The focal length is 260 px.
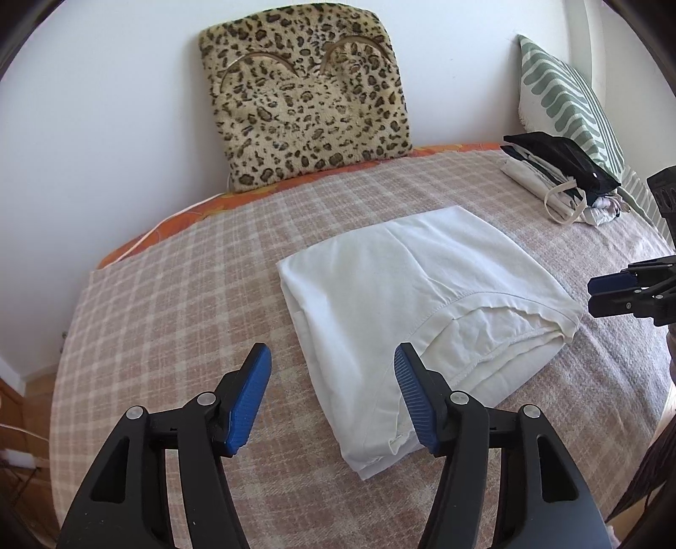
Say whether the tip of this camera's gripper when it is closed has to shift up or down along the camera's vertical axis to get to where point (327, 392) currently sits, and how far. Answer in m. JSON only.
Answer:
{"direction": "down", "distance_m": 0.036}

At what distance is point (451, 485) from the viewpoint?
4.1cm

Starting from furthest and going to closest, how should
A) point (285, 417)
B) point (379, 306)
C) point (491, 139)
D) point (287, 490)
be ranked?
point (491, 139) → point (379, 306) → point (285, 417) → point (287, 490)

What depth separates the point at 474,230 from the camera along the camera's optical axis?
23.9 centimetres

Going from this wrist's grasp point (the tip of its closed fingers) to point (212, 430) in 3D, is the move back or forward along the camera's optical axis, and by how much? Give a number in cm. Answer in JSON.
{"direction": "back", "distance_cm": 6.7}

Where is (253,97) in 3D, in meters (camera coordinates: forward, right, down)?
(0.355, -0.139, -0.316)

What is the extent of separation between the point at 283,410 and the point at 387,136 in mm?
479

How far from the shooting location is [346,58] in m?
0.346

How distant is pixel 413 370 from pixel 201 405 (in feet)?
0.250

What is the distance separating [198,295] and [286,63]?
418 millimetres

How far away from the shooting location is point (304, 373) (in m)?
0.181

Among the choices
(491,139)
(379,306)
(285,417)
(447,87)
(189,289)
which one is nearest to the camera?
(285,417)

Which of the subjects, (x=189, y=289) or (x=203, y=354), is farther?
(x=189, y=289)

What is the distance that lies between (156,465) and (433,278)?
203mm

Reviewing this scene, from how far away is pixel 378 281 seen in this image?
0.658 ft

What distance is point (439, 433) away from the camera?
0.205 ft

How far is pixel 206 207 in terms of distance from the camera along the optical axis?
1.377 ft

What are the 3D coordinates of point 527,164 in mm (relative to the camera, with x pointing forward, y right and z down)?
(322, 336, -199)

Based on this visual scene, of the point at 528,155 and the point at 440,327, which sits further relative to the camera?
the point at 528,155

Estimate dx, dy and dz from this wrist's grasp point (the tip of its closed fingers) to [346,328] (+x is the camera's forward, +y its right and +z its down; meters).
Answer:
(0.050, 0.009, 0.000)

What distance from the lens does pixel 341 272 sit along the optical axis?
0.216 metres

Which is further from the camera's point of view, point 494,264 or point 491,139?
point 491,139

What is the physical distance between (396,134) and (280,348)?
448 mm

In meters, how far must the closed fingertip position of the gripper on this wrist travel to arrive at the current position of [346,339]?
0.044

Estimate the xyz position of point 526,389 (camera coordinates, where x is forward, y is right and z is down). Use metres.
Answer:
(0.138, 0.141, 0.080)

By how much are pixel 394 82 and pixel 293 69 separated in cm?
19.4

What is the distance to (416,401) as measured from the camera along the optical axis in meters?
0.083
